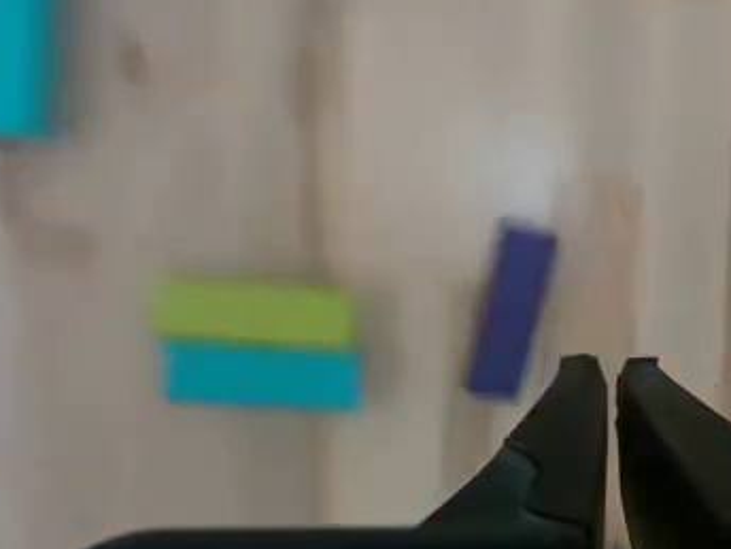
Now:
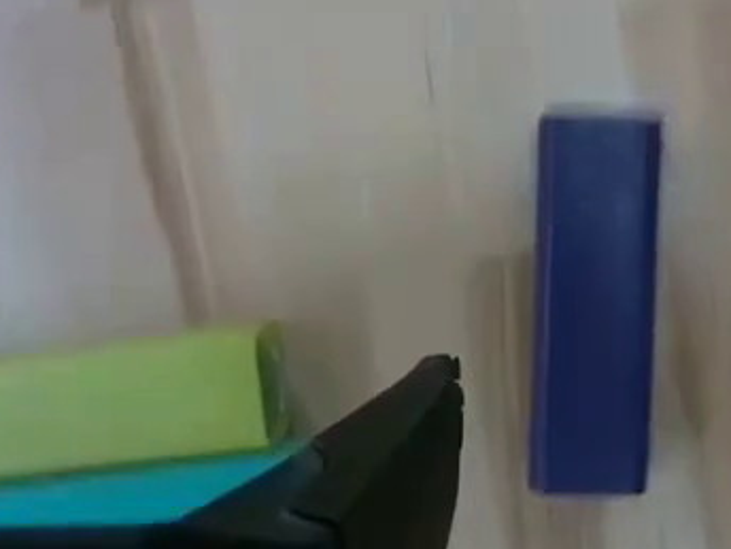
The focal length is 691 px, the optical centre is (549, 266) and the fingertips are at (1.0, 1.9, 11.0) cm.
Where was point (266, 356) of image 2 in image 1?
[354, 306]
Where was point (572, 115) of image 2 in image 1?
[517, 227]
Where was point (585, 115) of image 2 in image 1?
[522, 228]
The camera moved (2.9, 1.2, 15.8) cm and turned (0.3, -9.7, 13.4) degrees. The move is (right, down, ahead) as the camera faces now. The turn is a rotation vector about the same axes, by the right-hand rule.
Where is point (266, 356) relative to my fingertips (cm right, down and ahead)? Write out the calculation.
Match in image 1: (354, 306)
Lens distortion: small
Without the rotation = (354, 306) rotated by (-0.3, 9.7, -13.4) degrees = (489, 338)
Disparity in x = 489 - 266 = 223 px
Pixels from centre = 489 - 549 = -60 px
Depth = (focal length * move right - pixels from centre * move ahead) / disparity = (691 * 2.9 - (-60) * 15.8) / 223 = (2003.9 - (-948)) / 223 = 2951.9 / 223 = 13.2 cm
Right of the camera = (x - centre x) * depth / focal length = (266 - 549) * 13.2 / 691 = -5.4 cm
Down from the camera = (y - centre y) * depth / focal length = (356 - 266) * 13.2 / 691 = 1.7 cm
From the fingertips = (right, down, depth) - fingertips = (-5.4, 1.7, 13.2) - (1.0, 1.9, 11.0) = (-6.4, -0.2, 2.2) cm
Would the fingertips close on that exact spot? no
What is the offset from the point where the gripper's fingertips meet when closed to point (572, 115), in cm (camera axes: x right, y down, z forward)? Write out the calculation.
Match in image 1: (517, 227)
Lens distortion: small
Without the rotation = (517, 227) rotated by (-0.3, 9.7, -13.4) degrees = (626, 225)
Disparity in y = 225 - 115 = 110 px
Pixels from centre = 225 - 266 = -41 px
Depth = (focal length * move down - pixels from centre * move ahead) / disparity = (691 * 1.2 - (-41) * 15.8) / 110 = (829.2 - (-647.8)) / 110 = 1477 / 110 = 13.4 cm
Right of the camera = (x - centre x) * depth / focal length = (572 - 549) * 13.4 / 691 = 0.4 cm
Down from the camera = (y - centre y) * depth / focal length = (115 - 266) * 13.4 / 691 = -2.9 cm
From the fingertips = (right, down, depth) - fingertips = (0.4, -2.9, 13.4) - (1.0, 1.9, 11.0) = (-0.6, -4.8, 2.4) cm
Would the fingertips close on that exact spot? no
